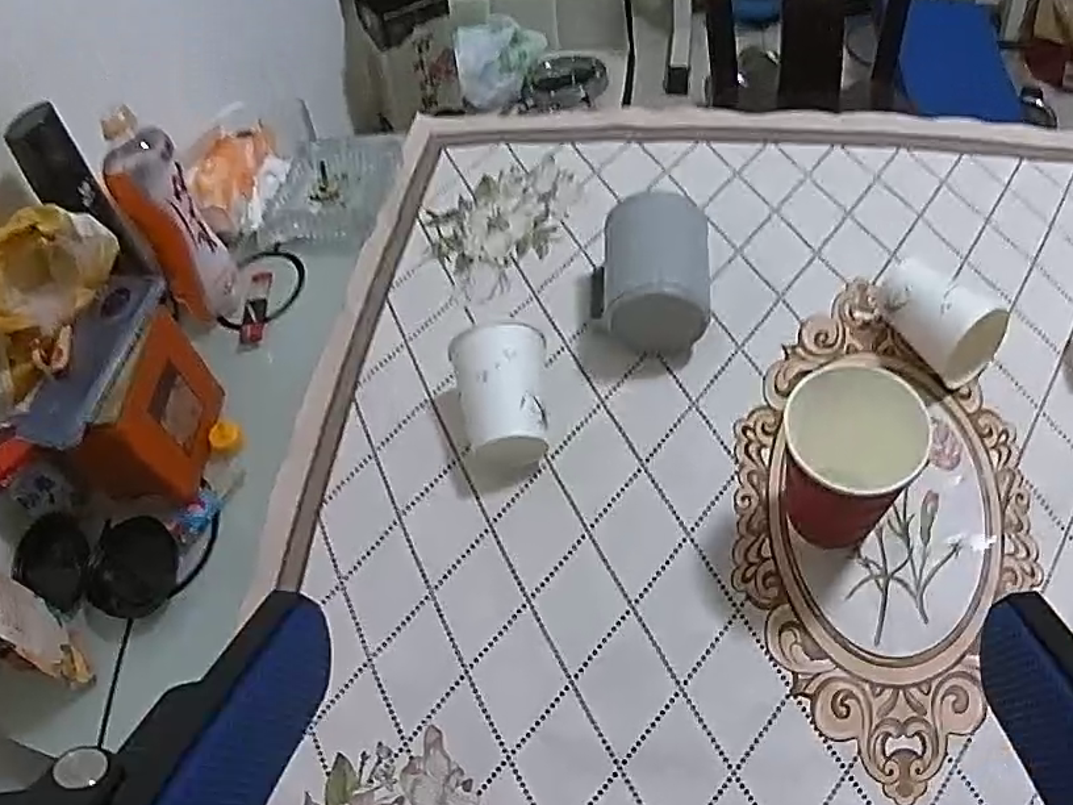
If your gaze crosses the photo side to side and lands on the grey cup at (655, 280) later than the red paper cup at (852, 422), which edge is it heading toward, right or left?
Answer: left
When passing the grey cup at (655, 280) over to the red paper cup at (852, 422), does the object travel leftward in the photo?
Answer: no
Rotating the picture 90 degrees counterclockwise, which would sit farther right, the red paper cup at (852, 422) or the grey cup at (655, 280)?
Answer: the red paper cup
